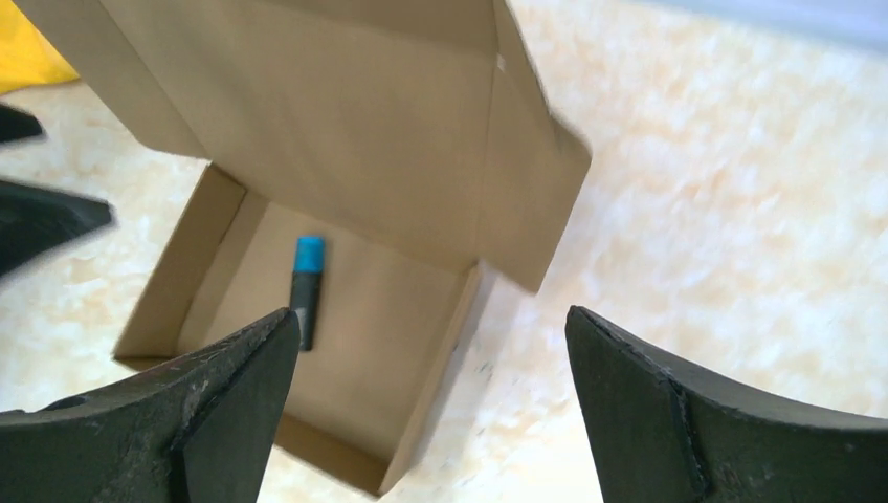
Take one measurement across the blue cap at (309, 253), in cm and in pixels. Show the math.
True span ≈ 3.3 cm
Endpoints: (308, 271), (311, 236)
Span in pixels = √((311 − 308)² + (271 − 236)²) = 35 px
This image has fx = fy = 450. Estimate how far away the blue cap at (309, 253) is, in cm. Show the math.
Distance = focal length × true span ÷ span in pixels = 450 × 3.3 ÷ 35 = 42.4 cm
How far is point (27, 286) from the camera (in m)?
0.47
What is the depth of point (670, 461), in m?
0.08
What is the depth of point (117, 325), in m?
0.45
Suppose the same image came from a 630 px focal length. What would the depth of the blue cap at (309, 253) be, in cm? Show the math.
Distance = focal length × true span ÷ span in pixels = 630 × 3.3 ÷ 35 = 59.4 cm
